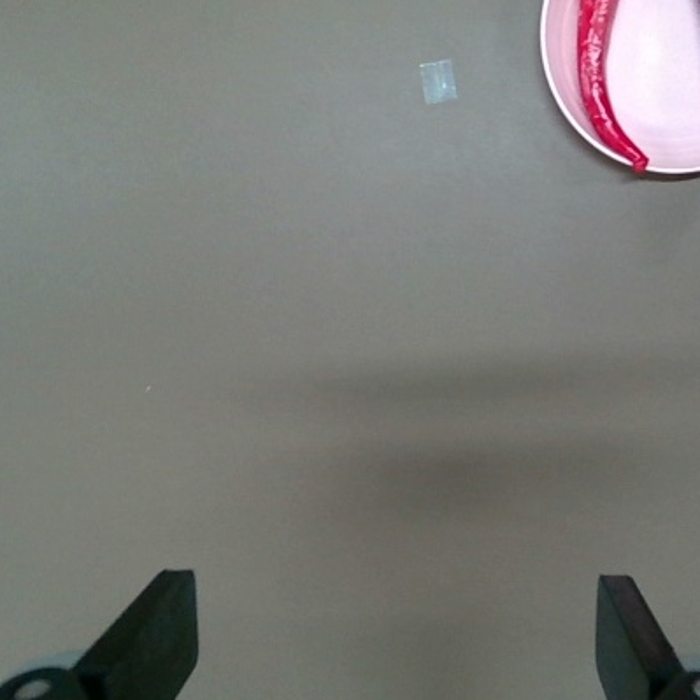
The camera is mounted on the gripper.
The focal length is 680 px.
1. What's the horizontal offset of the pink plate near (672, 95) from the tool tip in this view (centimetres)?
Right 18.0cm
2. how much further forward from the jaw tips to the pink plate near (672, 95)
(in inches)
14.0in
